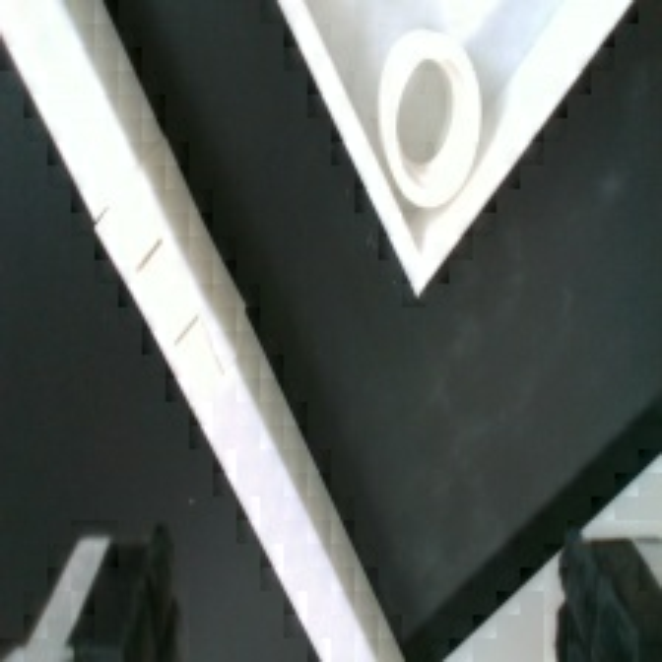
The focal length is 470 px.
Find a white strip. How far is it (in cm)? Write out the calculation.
Position in the image: (184, 311)
Edge pixels: (160, 351), (242, 311)
Size in pixels = √((242 − 160)² + (351 − 311)²) = 91 px
Physical size ≈ 3.4 cm
Distance from the camera = focal length × physical size / size in pixels = 470 × 3.4 / 91 = 17.6 cm
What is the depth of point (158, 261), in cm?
16.6
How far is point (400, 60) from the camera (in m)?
0.161
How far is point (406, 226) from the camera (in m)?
0.167
